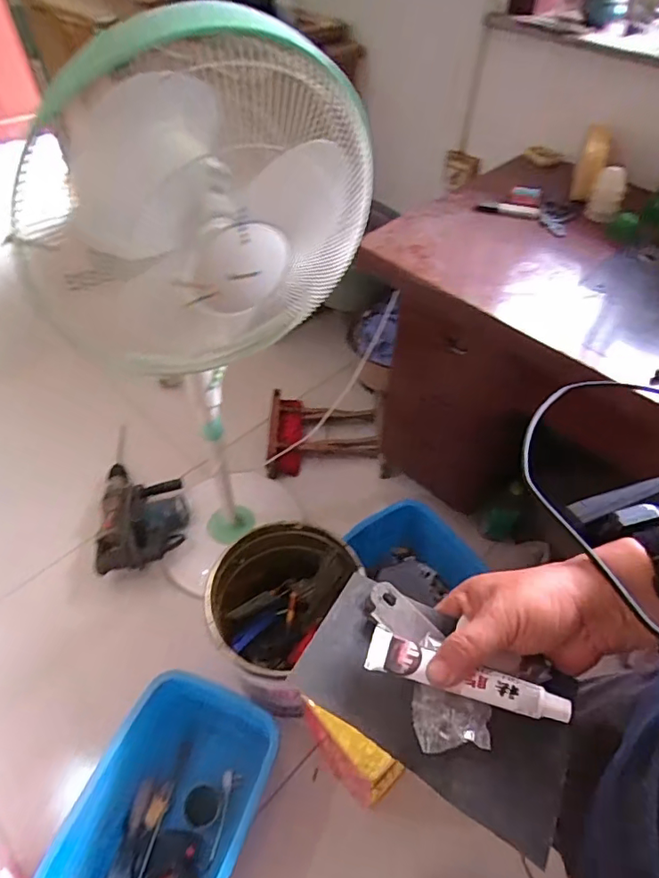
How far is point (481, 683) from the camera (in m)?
0.33
